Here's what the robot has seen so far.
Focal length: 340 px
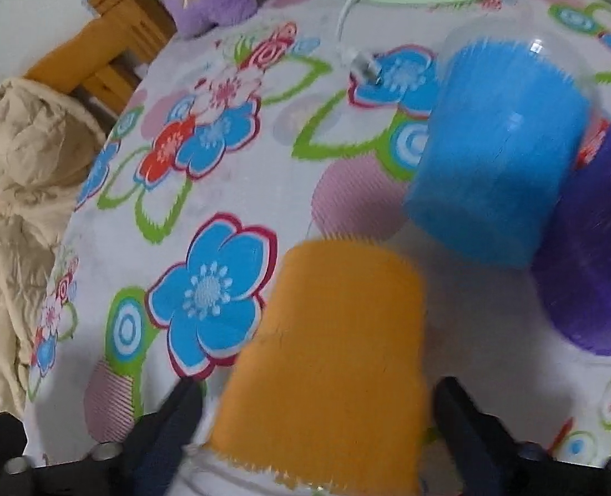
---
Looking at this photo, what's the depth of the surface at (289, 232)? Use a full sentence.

The picture puts the surface at (289, 232) at a depth of 17.3 cm.

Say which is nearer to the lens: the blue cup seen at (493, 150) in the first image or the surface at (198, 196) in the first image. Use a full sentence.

Of the blue cup seen at (493, 150) in the first image and the surface at (198, 196) in the first image, the shallower in depth is the blue cup seen at (493, 150) in the first image.

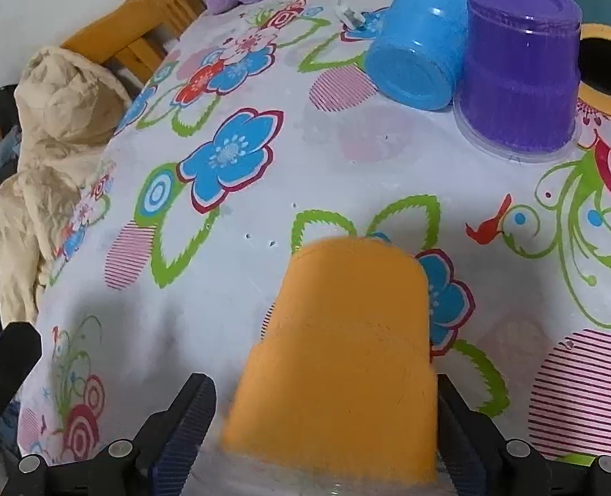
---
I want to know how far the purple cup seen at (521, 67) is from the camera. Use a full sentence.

The depth of the purple cup seen at (521, 67) is 10.8 cm.

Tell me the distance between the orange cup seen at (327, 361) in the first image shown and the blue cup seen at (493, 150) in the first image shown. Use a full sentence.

The real-world distance between the orange cup seen at (327, 361) in the first image shown and the blue cup seen at (493, 150) in the first image shown is approximately 8.0 cm.

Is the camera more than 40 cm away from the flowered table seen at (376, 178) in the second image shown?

no

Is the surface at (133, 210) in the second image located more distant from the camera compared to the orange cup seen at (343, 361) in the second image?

yes

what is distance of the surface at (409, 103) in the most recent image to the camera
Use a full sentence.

The depth of the surface at (409, 103) in the most recent image is 18.6 cm.

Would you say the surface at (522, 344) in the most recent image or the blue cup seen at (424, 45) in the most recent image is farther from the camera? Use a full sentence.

Checking the surface at (522, 344) in the most recent image against the blue cup seen at (424, 45) in the most recent image, the farther from the camera turns out to be the blue cup seen at (424, 45) in the most recent image.

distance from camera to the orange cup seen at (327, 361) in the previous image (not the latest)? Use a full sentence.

The distance between the camera and the orange cup seen at (327, 361) in the previous image (not the latest) comes out to 7.9 cm.

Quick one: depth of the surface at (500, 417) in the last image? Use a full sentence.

Looking through the camera, the surface at (500, 417) in the last image is about 10.2 cm away.

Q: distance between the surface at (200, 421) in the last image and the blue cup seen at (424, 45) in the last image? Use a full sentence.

Going straight from the surface at (200, 421) in the last image to the blue cup seen at (424, 45) in the last image covers 18.7 cm.

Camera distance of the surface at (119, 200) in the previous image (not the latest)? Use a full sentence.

The surface at (119, 200) in the previous image (not the latest) has a depth from the camera of 25.7 cm.

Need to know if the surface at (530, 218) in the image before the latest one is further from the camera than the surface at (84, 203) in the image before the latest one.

no

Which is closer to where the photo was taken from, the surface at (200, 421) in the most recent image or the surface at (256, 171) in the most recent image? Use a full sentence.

Between the surface at (200, 421) in the most recent image and the surface at (256, 171) in the most recent image, the one closer to the camera is the surface at (200, 421) in the most recent image.

